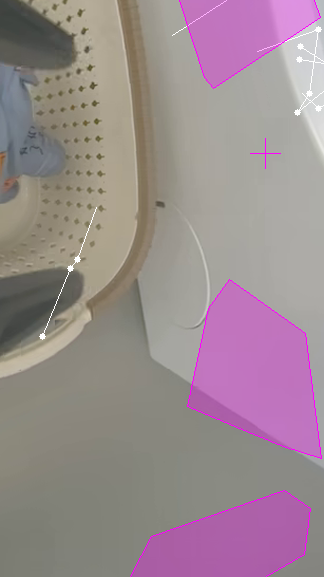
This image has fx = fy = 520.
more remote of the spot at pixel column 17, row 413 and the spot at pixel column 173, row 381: The spot at pixel column 173, row 381
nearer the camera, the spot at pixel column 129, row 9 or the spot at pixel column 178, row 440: The spot at pixel column 129, row 9
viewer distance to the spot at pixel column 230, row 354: 37 cm
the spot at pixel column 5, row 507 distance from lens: 46 cm
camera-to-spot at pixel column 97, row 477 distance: 51 cm
